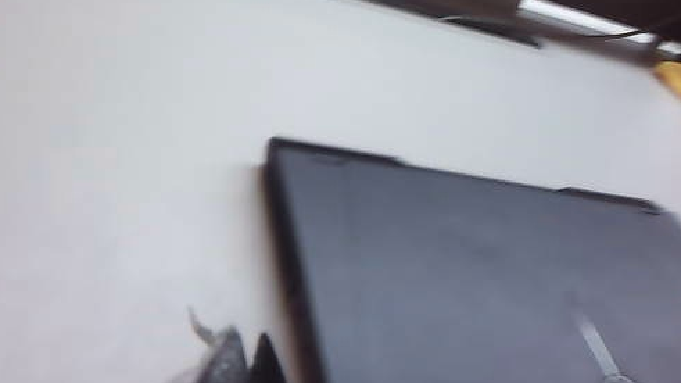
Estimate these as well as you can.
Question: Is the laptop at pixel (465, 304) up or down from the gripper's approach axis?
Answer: Down

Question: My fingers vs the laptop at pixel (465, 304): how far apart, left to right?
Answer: Right: 99 mm

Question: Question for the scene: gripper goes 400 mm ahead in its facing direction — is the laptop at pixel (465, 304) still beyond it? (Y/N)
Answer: N

